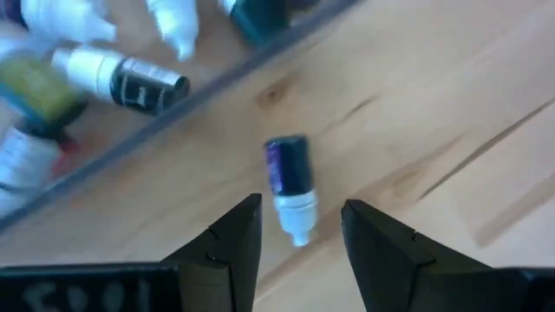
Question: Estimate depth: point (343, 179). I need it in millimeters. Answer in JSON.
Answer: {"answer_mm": 146}

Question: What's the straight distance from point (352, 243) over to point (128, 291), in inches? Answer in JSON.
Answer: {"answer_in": 2.9}

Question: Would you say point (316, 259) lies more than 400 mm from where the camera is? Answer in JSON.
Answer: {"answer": false}

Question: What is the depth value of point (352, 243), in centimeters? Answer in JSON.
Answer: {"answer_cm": 9.4}

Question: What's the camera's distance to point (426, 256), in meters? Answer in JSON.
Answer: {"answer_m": 0.062}

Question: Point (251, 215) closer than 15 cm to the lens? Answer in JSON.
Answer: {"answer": true}

